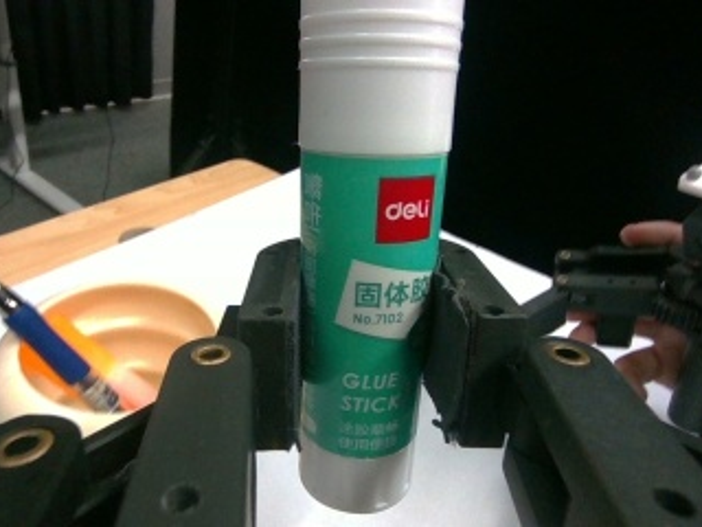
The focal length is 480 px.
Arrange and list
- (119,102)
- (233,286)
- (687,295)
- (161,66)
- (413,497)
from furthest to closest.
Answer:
(161,66)
(119,102)
(233,286)
(413,497)
(687,295)

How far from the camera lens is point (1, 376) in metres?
0.167

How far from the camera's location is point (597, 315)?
269 millimetres

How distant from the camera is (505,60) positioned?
1053mm

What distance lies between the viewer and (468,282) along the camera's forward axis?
8.8cm

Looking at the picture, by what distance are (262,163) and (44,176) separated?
2.653 feet

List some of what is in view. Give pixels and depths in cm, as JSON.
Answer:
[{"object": "pen holder", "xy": [7, 387], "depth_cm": 16.4}, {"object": "blue pen", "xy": [44, 339], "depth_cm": 17.9}]

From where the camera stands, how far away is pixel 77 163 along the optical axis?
5.738 feet

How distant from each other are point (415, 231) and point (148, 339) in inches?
8.03

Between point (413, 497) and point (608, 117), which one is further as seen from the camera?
point (608, 117)

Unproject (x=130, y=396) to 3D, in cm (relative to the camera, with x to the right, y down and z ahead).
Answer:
(-9.8, 5.9, 20.4)

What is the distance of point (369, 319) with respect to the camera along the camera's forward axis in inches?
3.49

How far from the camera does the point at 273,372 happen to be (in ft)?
0.248

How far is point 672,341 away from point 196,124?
1.457 meters

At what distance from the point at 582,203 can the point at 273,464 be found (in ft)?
3.295

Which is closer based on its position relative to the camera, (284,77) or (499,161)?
(499,161)

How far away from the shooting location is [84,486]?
58 mm

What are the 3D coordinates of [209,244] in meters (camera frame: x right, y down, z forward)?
(-0.134, -0.018, 0.443)
